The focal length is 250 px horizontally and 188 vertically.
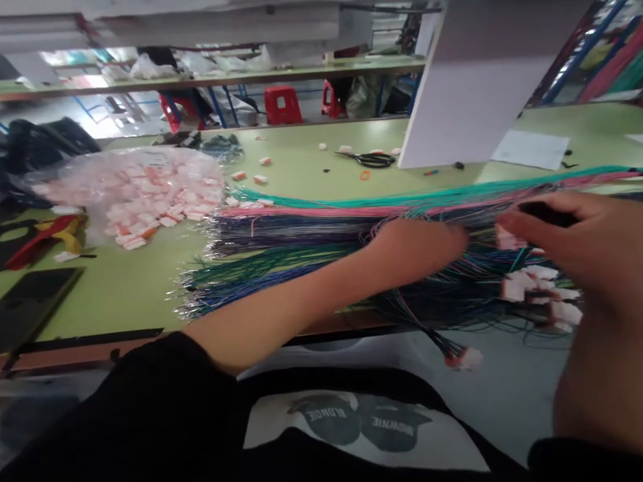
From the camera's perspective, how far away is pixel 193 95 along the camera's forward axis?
230.7 centimetres

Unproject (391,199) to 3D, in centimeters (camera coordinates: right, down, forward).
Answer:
(14.0, -10.9, 51.6)

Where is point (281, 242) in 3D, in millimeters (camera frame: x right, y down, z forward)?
(-68, 4, 430)

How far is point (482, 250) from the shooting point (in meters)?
0.389

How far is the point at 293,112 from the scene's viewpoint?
105.72 inches

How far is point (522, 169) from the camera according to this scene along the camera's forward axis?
0.622m

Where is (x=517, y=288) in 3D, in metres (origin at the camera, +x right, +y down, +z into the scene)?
(0.225, 0.072, 0.291)

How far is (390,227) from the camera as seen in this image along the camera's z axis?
22.9 centimetres

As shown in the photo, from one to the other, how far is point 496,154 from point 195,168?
0.747 metres

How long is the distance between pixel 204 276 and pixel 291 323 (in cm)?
22.5

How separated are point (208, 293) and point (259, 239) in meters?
0.144

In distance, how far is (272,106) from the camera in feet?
8.710

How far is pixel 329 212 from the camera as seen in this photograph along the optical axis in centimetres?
48.4

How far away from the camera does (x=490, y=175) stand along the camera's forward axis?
60.3 centimetres

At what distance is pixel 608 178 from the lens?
22.48 inches

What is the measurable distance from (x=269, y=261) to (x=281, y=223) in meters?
0.107
